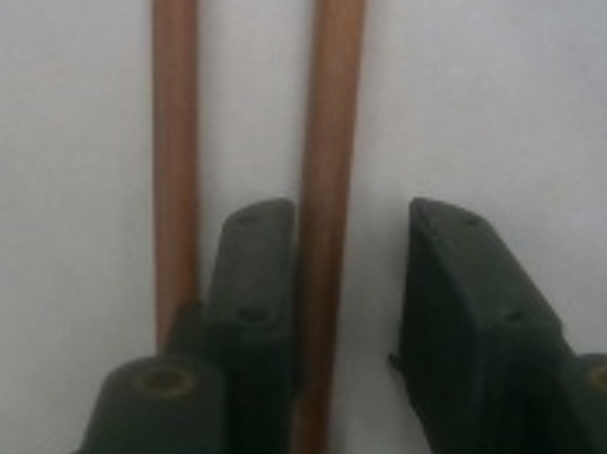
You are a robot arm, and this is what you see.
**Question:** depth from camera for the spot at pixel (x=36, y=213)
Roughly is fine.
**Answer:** That's 11 cm.

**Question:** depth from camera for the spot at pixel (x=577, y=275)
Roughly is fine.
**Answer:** That's 11 cm.

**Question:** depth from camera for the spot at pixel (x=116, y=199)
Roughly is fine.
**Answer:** That's 11 cm.

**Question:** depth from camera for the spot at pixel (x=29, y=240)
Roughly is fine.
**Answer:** That's 11 cm.

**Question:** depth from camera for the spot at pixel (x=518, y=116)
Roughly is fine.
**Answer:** That's 11 cm.

